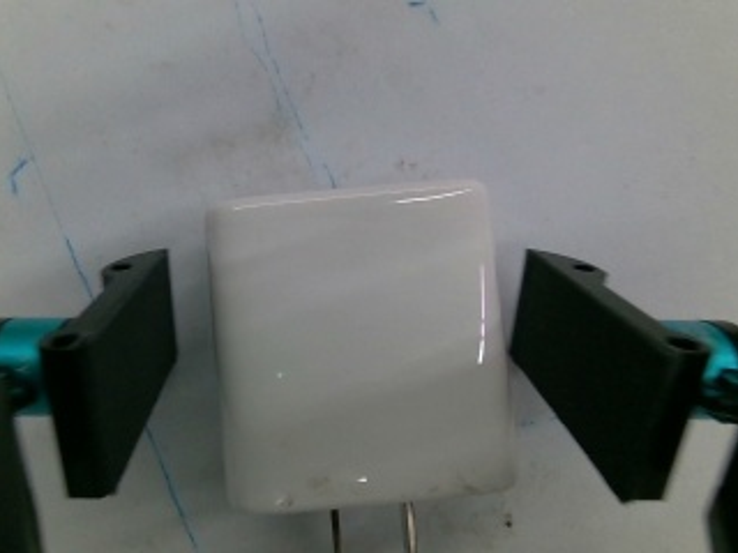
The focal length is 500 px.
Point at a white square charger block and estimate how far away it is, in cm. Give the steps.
Pixel: (370, 420)
Opposite edges: (347, 189), (373, 504)
Size in the image = √((373 - 347)² + (504 - 189)²) = 316 px
Real size ≈ 5.0 cm
Distance = focal length × real size / size in the image = 500 × 5.0 / 316 = 7.9 cm
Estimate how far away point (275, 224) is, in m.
0.081
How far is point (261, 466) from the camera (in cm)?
7.7
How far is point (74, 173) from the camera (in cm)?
10.5
